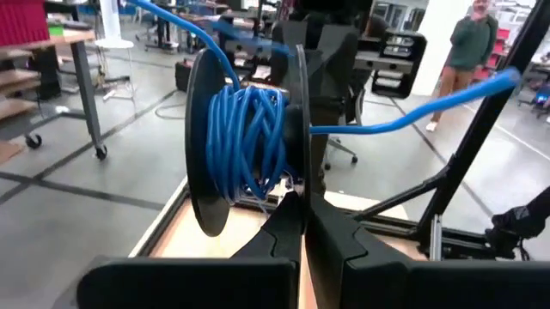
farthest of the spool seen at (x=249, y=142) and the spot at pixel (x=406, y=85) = the spot at pixel (x=406, y=85)
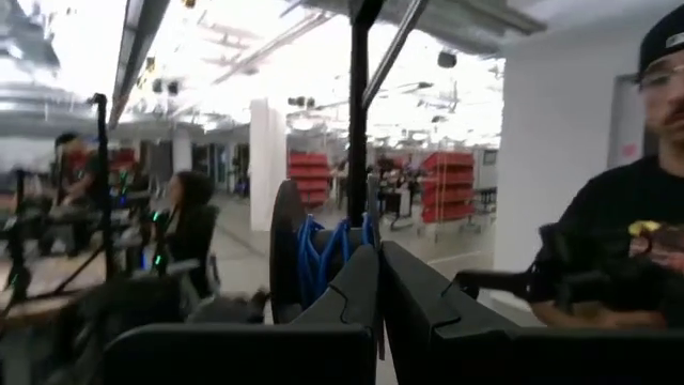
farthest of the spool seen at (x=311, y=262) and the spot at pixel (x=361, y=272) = the spool seen at (x=311, y=262)
